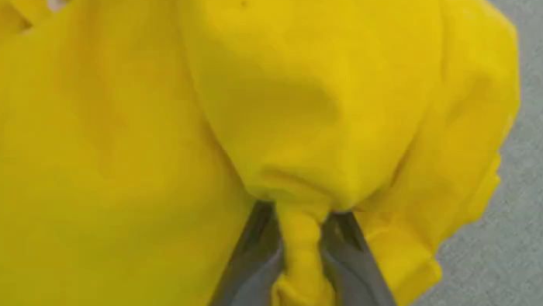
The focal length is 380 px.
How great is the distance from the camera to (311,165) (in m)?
0.086

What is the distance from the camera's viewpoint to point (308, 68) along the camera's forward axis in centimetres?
8.5

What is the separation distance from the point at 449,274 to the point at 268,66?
124 mm

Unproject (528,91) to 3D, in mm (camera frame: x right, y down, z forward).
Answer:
(133, -32, 191)

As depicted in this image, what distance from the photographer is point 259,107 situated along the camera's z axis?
0.088m

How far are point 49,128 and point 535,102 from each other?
0.214m

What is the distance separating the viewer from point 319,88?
0.085 m

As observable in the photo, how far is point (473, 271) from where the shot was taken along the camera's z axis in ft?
0.518

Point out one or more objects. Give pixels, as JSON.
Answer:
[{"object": "mustard-yellow T-shirt", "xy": [103, 133]}]

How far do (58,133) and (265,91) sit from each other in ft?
0.185

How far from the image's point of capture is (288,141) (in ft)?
0.288

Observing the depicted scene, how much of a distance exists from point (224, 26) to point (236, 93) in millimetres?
15

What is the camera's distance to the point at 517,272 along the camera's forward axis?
0.163 meters

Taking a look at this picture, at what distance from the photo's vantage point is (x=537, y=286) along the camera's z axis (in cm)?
16.4

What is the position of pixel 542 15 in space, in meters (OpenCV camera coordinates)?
(0.155, -0.079, 0.211)
